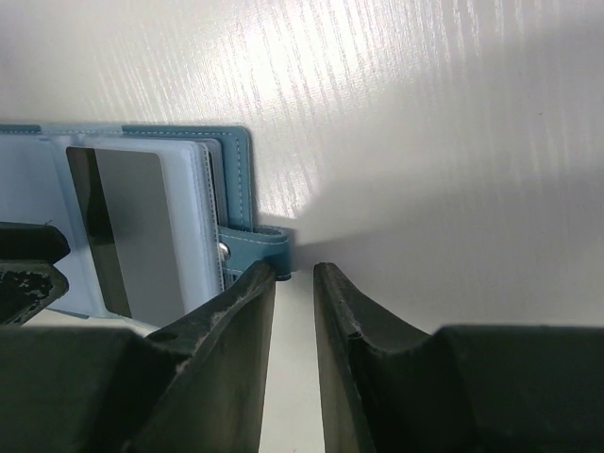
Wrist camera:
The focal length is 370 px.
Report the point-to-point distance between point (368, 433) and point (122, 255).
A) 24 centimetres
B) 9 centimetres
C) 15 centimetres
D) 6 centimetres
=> C) 15 centimetres
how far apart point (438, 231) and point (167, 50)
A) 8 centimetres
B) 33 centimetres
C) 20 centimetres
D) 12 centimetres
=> D) 12 centimetres
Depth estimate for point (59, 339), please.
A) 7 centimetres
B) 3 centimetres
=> B) 3 centimetres
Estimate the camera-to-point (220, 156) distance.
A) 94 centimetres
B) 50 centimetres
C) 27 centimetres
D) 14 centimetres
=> D) 14 centimetres
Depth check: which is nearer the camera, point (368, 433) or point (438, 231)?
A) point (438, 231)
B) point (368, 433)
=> B) point (368, 433)
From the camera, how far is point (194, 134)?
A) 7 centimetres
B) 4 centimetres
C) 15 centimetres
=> C) 15 centimetres
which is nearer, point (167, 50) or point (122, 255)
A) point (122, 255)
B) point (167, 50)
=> B) point (167, 50)
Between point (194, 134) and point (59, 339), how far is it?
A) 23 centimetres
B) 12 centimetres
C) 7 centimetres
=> B) 12 centimetres
